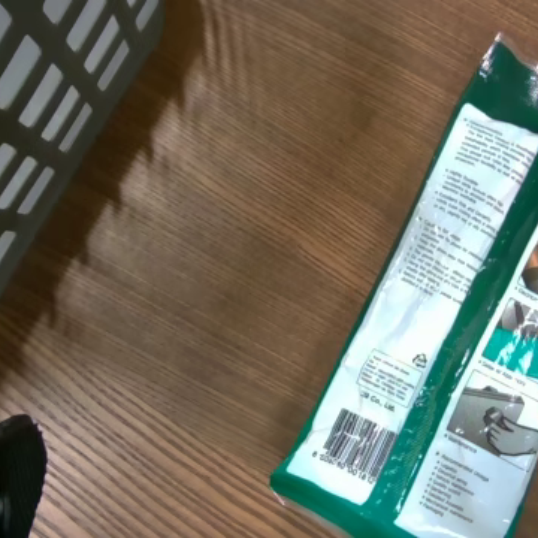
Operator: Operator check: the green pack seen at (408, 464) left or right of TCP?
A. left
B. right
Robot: B. right
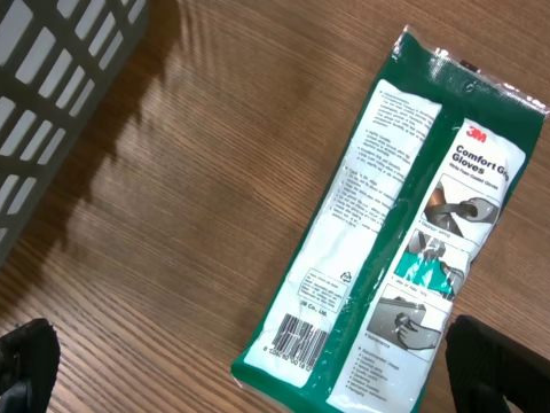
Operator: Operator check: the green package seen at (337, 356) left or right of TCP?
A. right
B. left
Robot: A. right
